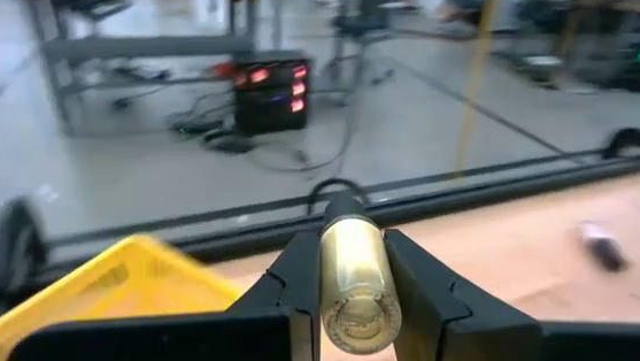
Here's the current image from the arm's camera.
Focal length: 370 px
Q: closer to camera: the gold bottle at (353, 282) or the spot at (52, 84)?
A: The gold bottle at (353, 282)
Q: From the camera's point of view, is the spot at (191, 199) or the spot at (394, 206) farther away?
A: The spot at (191, 199)
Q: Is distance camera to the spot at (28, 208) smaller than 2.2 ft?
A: Yes
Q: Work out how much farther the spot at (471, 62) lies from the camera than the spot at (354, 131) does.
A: Roughly 6.2 ft
